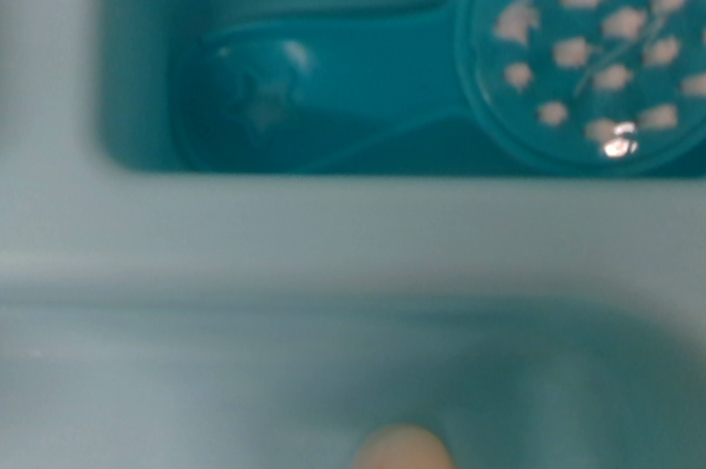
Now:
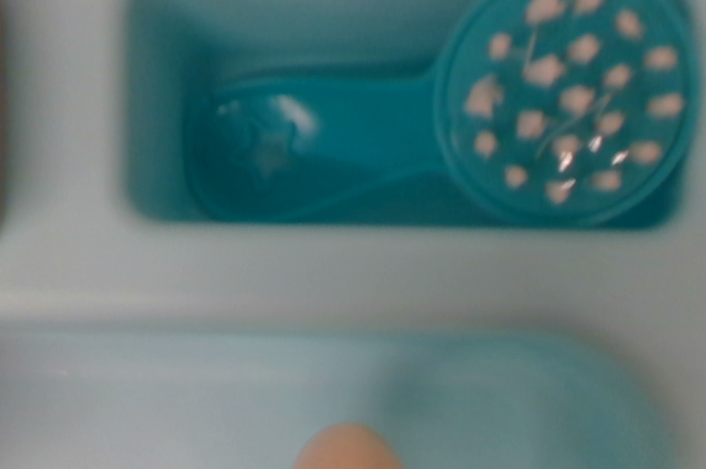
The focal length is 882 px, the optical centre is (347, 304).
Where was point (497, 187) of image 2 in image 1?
[532, 130]
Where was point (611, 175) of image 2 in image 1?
[665, 112]
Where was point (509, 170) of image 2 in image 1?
[546, 107]
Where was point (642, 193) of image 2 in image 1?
[698, 136]
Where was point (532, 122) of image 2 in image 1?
[574, 49]
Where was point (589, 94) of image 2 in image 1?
[639, 18]
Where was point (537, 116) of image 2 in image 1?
[579, 43]
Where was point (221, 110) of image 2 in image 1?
[211, 56]
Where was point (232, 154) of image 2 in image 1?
[223, 105]
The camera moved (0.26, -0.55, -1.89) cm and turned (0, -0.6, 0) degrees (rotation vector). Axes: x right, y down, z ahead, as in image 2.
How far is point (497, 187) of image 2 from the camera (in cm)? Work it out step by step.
In image 1: (532, 130)
Lens distortion: small
Without the rotation = (532, 130) rotated by (0, 0.6, 0) degrees = (542, 130)
Shift in y = 130 − 187 = -57 px
Pixels from centre = 130 − 304 = -174 px
Depth = (focal length × move down − pixels from centre × move ahead) / shift = (882 × (-0.55) − (-174) × (-1.89)) / (-57) = (-485.1 − 328.86) / (-57) = -813.96 / (-57) = 14.3 cm
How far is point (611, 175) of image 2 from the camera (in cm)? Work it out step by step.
In image 1: (665, 112)
Lens distortion: small
Without the rotation = (665, 112) rotated by (0, 0.6, 0) degrees = (675, 111)
Shift in x = 675 − 611 = 64 px
Pixels from centre = 675 − 347 = 328 px
Depth = (focal length × move right − pixels from centre × move ahead) / shift = (882 × 0.26 − 328 × (-1.89)) / 64 = (229.32 − (-619.92)) / 64 = 849.24 / 64 = 13.3 cm
